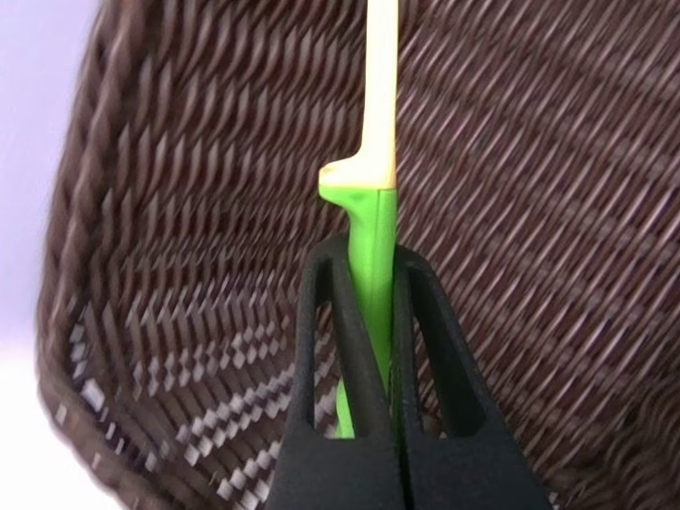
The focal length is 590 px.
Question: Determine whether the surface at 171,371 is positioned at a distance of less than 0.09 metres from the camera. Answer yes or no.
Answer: no

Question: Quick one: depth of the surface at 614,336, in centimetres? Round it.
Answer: 18 centimetres

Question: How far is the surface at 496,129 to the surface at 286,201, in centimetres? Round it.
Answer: 7 centimetres

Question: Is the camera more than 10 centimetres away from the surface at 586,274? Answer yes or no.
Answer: yes

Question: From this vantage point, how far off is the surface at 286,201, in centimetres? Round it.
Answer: 21 centimetres

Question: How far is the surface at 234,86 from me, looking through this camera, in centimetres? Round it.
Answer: 17 centimetres

